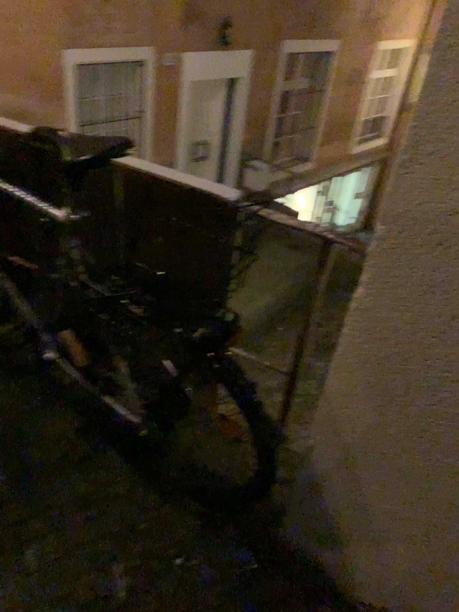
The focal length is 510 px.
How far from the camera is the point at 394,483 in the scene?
1.10 meters

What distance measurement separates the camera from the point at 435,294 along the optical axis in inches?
34.7

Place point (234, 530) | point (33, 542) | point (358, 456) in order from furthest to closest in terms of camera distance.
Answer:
point (234, 530)
point (33, 542)
point (358, 456)

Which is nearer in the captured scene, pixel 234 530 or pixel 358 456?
pixel 358 456

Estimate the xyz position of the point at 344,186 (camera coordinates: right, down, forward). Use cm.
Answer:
(20, -19, 87)

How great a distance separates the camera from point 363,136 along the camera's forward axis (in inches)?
33.2

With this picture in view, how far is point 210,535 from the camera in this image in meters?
1.47

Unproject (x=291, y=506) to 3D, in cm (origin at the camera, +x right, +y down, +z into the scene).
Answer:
(19, 64, 157)

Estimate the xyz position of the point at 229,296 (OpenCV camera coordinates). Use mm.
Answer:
(2, -7, 1201)

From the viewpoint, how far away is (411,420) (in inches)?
39.9

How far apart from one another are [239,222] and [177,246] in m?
0.26

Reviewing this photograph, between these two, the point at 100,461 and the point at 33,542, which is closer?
the point at 33,542

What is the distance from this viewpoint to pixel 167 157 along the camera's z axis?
54.6 inches

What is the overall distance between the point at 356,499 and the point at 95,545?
0.72m

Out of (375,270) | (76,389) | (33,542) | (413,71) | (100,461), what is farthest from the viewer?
(76,389)

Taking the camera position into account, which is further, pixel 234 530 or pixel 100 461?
pixel 100 461

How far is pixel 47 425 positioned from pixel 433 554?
123 centimetres

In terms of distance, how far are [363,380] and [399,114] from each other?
52 centimetres

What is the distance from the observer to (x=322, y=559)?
137cm

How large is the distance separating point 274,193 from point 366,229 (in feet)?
1.03

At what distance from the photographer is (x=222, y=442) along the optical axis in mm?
1654

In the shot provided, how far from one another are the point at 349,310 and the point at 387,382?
0.17 meters

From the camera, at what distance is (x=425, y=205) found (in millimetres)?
830
